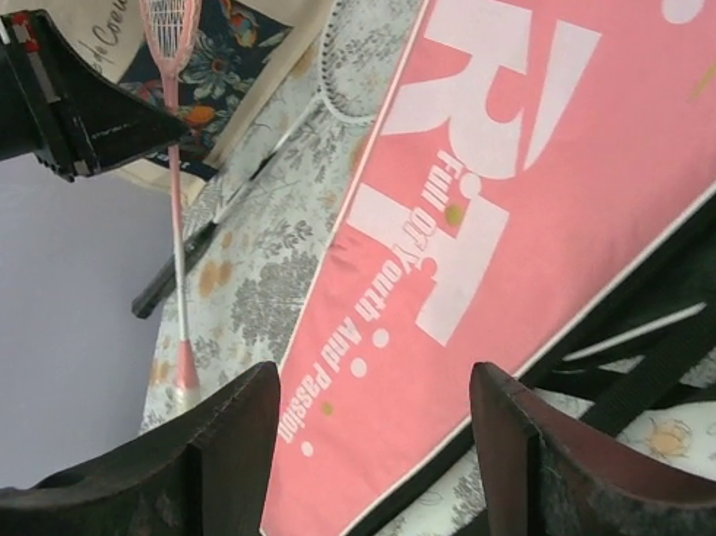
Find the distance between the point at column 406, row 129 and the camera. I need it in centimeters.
Roughly 33.0 cm.
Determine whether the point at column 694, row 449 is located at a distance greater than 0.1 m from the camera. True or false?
True.
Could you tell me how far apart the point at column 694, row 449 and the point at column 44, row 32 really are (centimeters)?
Roughly 42.3 cm.
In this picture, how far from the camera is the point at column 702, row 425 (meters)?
Roughly 0.250 m.
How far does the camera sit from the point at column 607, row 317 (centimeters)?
Roughly 27.1 cm.
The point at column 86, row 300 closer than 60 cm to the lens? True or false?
False.
